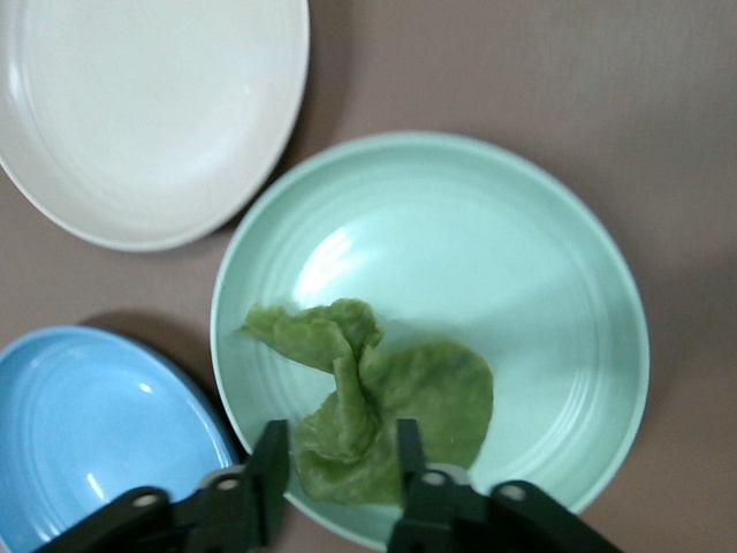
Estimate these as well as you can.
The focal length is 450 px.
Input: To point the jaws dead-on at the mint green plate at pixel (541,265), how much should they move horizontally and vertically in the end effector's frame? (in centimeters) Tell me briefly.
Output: Go 8.6 cm right and 6.1 cm up.
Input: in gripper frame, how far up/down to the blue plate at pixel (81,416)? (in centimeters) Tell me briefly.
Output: The gripper should go 4.5 cm down.
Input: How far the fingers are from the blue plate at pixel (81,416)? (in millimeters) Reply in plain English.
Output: Straight-line range from the fingertips to the blue plate at pixel (81,416): 221 mm.
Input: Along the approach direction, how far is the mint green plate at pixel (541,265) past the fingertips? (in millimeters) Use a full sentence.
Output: The mint green plate at pixel (541,265) lies ahead of the gripper tips, along the gripper axis, by 38 mm.
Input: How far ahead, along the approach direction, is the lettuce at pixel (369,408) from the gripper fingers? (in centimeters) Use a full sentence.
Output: Along the tool axis, the lettuce at pixel (369,408) sits beyond the tool tip by 4.3 cm.
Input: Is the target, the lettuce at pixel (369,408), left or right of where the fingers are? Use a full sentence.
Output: Aligning the TCP with the lettuce at pixel (369,408) requires a shift to the right.
